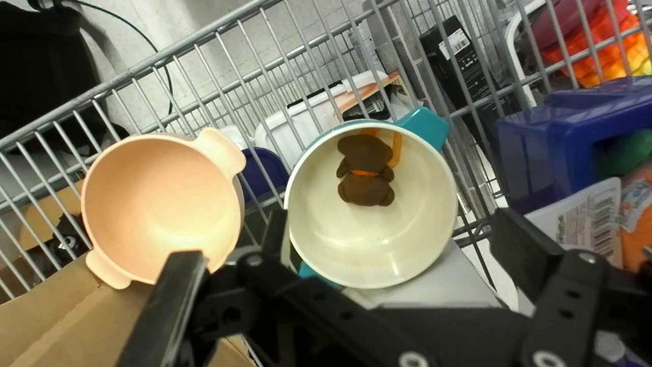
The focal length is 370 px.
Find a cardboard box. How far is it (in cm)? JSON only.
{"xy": [66, 322], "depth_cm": 25.7}
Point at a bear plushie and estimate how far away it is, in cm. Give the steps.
Position in the image: (365, 190)
Endpoints: (364, 134), (366, 206)
Size in the image = sqrt((366 - 364)^2 + (206 - 134)^2) = 72 px
True size ≈ 5.8 cm
Distance = focal length * true size / size in the image = 370 * 5.8 / 72 = 29.8 cm
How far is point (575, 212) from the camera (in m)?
0.18
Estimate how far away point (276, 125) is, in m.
0.72
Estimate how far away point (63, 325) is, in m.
0.26
